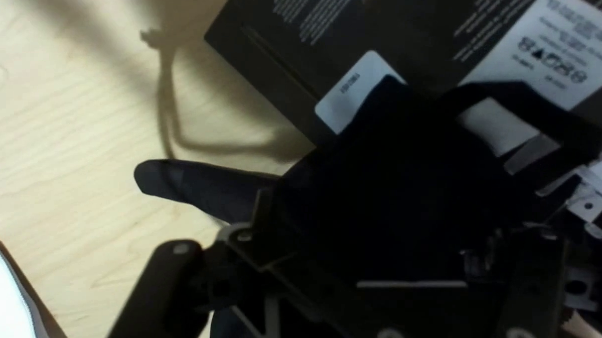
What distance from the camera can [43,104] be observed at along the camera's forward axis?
0.199 metres

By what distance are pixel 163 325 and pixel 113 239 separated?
6.96 inches

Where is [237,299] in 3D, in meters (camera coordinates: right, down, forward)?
(-0.020, 0.042, 0.117)

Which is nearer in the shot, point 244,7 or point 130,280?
point 244,7

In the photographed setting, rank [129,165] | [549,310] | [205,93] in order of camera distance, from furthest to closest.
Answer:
[129,165]
[205,93]
[549,310]

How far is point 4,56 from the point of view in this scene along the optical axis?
189mm

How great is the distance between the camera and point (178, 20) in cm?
17.5

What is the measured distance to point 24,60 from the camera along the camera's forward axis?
19.0cm

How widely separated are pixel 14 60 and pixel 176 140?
0.090 metres

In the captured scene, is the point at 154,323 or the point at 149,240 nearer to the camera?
the point at 154,323

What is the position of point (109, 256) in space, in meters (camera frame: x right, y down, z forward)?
(-0.125, 0.057, 0.239)

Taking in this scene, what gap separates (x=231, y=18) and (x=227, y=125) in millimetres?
54

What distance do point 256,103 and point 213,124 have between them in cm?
2.7

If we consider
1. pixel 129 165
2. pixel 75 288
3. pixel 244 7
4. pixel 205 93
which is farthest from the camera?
pixel 75 288

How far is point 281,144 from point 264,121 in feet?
0.051

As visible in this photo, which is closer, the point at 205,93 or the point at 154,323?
the point at 154,323

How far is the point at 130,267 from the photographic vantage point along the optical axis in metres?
0.242

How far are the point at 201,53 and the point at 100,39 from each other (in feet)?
0.167

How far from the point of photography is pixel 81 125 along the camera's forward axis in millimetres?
202

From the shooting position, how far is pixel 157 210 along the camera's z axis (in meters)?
0.221

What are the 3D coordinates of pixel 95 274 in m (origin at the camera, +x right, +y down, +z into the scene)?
(-0.138, 0.071, 0.247)

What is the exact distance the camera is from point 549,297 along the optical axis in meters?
0.084

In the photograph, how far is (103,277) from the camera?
247 mm
